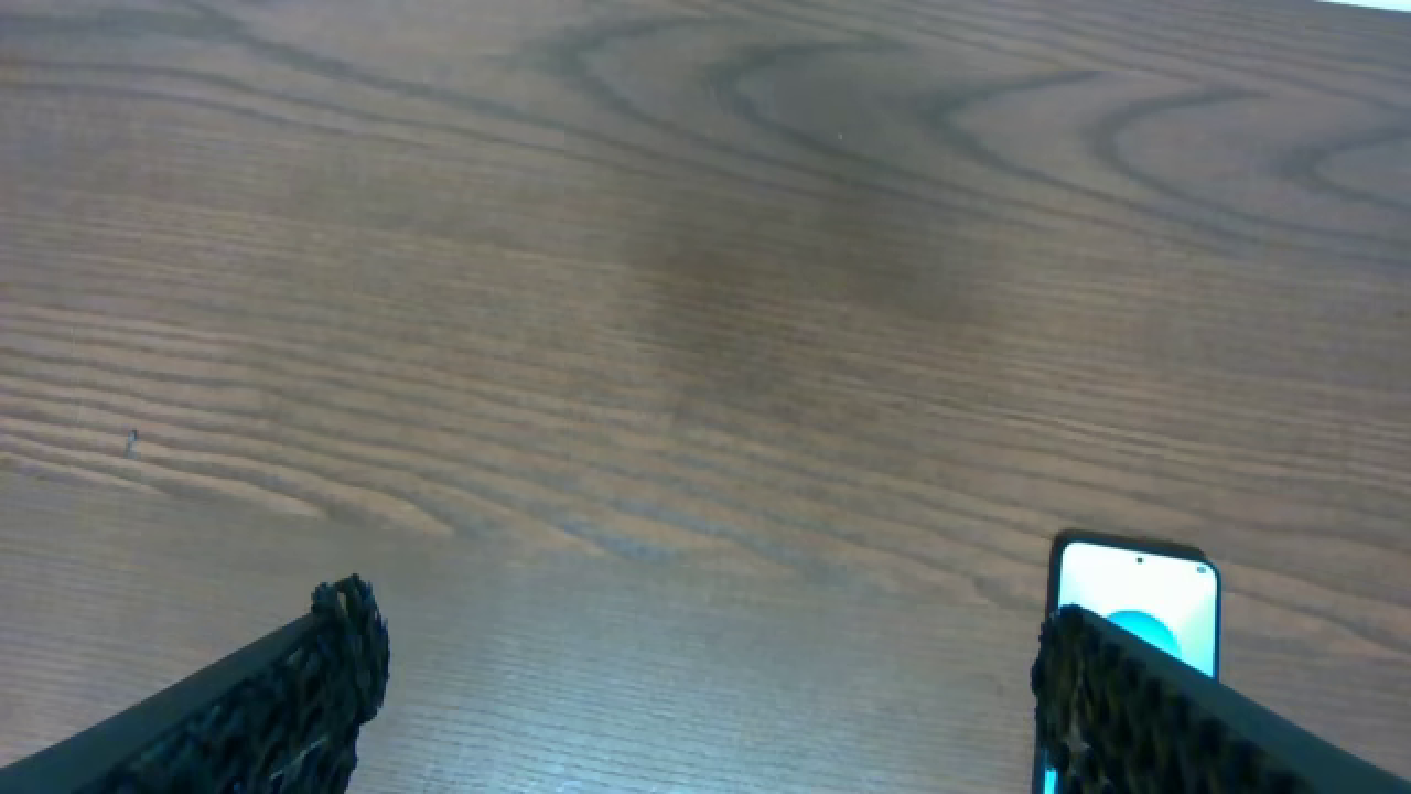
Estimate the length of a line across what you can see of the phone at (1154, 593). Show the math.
True size ≈ 7.9 cm
Endpoints: (1049, 552), (1220, 619)
Size in pixels = √((1220 − 1049)² + (619 − 552)²) = 184 px
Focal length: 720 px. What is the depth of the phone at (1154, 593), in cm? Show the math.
Depth = focal length × true size ÷ size in pixels = 720 × 7.9 ÷ 184 = 30.9 cm
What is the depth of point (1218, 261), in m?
0.37
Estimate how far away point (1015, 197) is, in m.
0.37
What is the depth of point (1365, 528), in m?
0.34
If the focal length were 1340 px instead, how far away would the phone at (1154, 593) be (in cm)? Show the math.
Depth = focal length × true size ÷ size in pixels = 1340 × 7.9 ÷ 184 = 57.5 cm
